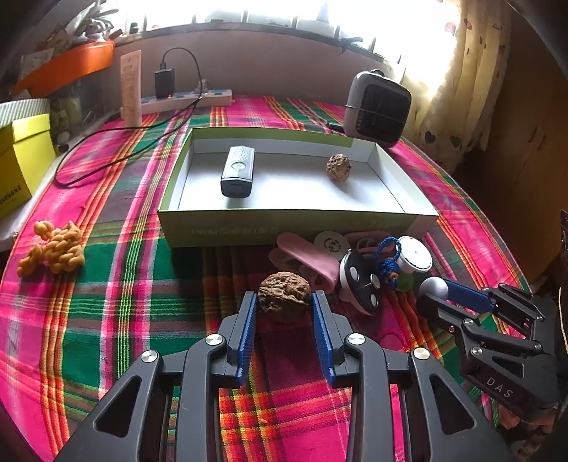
Which way should the wrist shift in the image, left or right, to go from hovering above the white tube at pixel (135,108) to hovering above the walnut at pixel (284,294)?
a) left
b) right
b
Suppose the picture is reflected across a vertical line. Would the walnut then sit to the right or left of the white tube?
a) left
b) right
a
